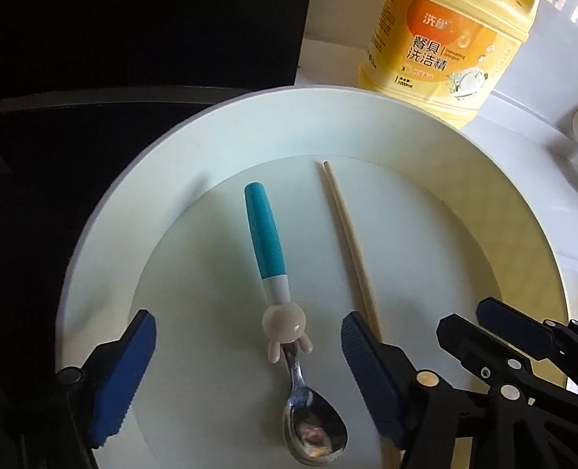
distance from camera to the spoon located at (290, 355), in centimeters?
15.5 centimeters

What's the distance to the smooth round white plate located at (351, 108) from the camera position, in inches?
7.4 inches

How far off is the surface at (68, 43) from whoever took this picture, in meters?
0.191 meters

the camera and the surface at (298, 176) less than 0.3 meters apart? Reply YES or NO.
YES

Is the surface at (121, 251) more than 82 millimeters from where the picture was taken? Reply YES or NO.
YES

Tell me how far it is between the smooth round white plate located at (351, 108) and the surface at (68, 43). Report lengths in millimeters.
257 millimeters

